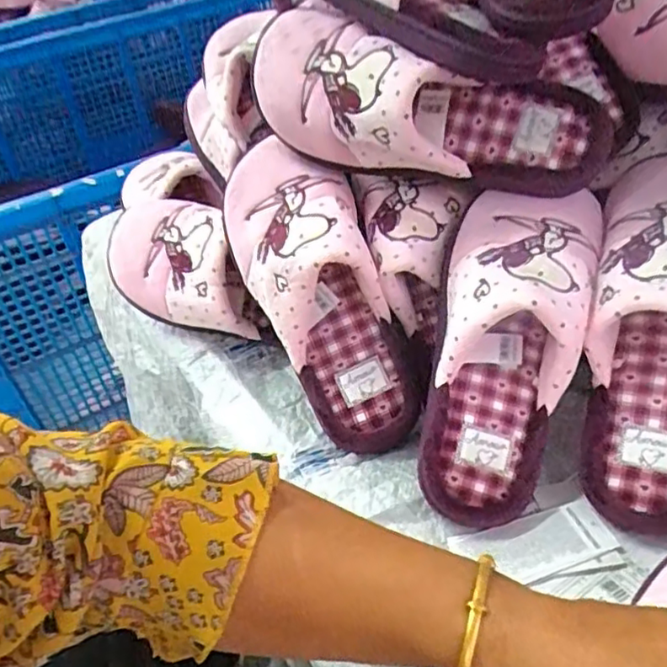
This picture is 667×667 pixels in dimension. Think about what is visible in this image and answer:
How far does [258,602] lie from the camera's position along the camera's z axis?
268mm

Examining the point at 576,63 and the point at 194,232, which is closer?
the point at 576,63

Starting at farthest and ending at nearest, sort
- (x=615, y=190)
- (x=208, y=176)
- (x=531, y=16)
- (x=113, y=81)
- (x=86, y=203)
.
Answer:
(x=113, y=81), (x=86, y=203), (x=208, y=176), (x=615, y=190), (x=531, y=16)

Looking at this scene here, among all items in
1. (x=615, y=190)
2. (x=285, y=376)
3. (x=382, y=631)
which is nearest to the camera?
(x=382, y=631)

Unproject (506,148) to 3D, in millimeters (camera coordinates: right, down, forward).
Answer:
(116, -123, 416)

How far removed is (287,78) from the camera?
429 mm

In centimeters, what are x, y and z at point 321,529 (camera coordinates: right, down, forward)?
(-0.5, 8.6, 27.4)

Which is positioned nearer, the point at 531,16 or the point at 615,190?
the point at 531,16

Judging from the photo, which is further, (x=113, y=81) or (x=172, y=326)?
(x=113, y=81)

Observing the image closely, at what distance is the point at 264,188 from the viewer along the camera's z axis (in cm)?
45.3

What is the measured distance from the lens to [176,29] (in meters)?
1.411

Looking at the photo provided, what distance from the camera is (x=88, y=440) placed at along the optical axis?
11.32 inches

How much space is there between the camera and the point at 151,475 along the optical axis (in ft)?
0.917

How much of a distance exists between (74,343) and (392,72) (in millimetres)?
676

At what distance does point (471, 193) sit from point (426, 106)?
68 millimetres

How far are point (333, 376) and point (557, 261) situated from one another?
0.566 feet

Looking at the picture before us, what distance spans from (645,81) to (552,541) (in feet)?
1.058

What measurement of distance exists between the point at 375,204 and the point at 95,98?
43.84 inches

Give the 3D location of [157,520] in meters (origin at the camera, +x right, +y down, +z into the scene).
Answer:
(-0.076, 0.081, 0.270)

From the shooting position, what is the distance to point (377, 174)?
459mm

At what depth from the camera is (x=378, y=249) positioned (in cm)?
43.5

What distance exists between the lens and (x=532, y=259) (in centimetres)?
38.4

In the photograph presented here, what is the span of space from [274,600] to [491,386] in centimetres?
20.6
